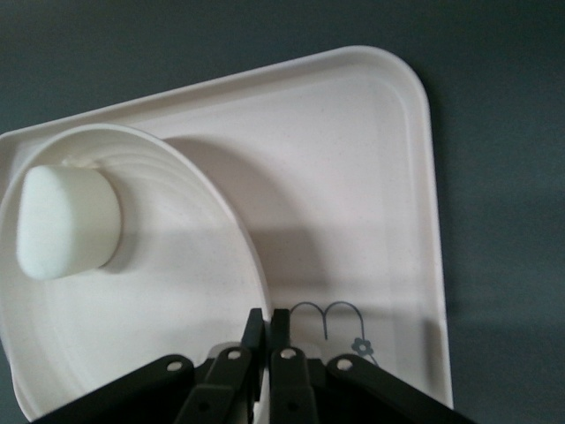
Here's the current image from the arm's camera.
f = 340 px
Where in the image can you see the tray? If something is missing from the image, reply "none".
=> (353, 177)
